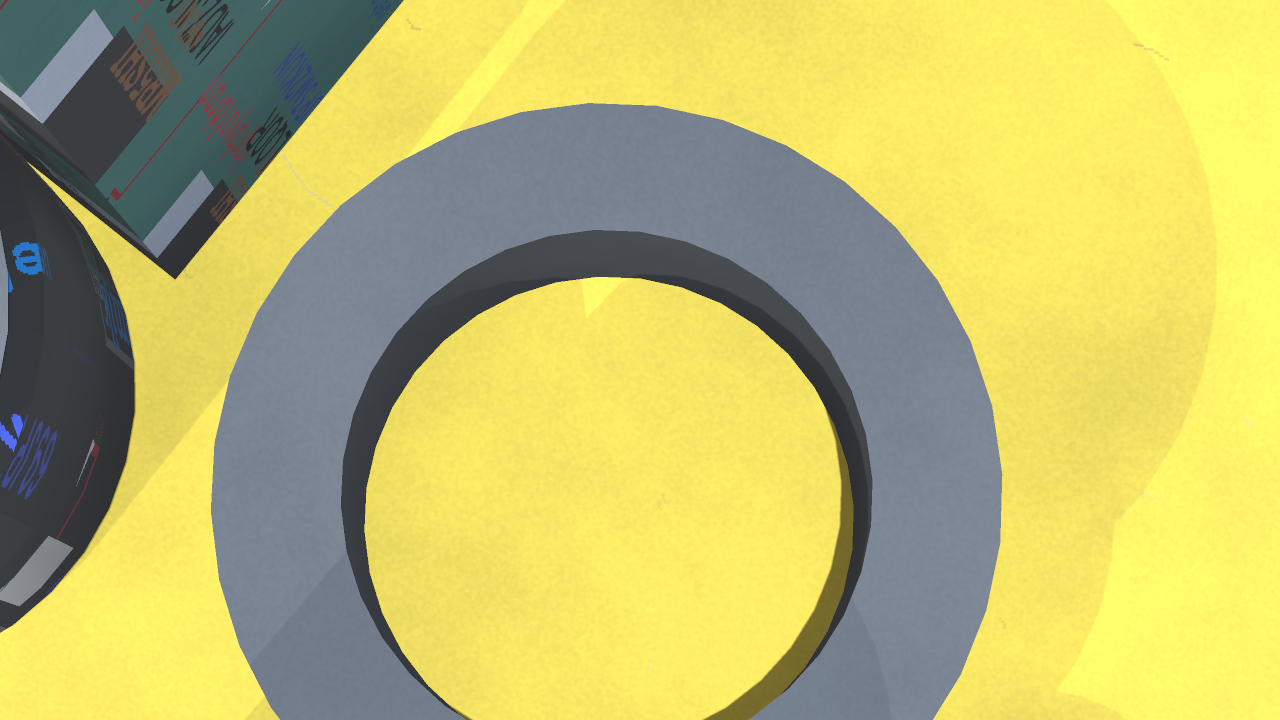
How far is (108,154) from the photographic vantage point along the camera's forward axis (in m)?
0.505

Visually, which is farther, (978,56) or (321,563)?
(978,56)

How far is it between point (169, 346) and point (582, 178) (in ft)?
0.272

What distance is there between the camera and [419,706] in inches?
21.45

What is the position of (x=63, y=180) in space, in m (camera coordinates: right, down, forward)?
(-0.085, -0.027, 0.568)

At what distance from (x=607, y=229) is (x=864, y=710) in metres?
0.078

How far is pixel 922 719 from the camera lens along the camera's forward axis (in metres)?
0.545

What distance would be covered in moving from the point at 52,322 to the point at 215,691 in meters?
0.102

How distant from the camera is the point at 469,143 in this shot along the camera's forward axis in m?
0.554

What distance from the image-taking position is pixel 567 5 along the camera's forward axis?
606 mm

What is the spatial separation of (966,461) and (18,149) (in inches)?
6.01

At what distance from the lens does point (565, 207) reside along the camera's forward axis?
553mm

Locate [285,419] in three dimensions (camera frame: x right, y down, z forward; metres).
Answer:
(-0.051, 0.009, 0.550)

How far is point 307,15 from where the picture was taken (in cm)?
55.2

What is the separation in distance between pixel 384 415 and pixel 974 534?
0.099 m

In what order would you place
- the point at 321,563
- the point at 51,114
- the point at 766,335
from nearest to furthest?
1. the point at 51,114
2. the point at 321,563
3. the point at 766,335

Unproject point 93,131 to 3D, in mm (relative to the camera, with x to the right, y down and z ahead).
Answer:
(-70, -29, 490)

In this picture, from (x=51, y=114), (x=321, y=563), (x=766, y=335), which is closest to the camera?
(x=51, y=114)

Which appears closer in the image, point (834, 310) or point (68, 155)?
point (68, 155)

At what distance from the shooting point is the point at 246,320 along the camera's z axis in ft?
1.968

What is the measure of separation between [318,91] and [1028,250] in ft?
0.372

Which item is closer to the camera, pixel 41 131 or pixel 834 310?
pixel 41 131

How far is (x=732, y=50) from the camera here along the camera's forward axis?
605 mm
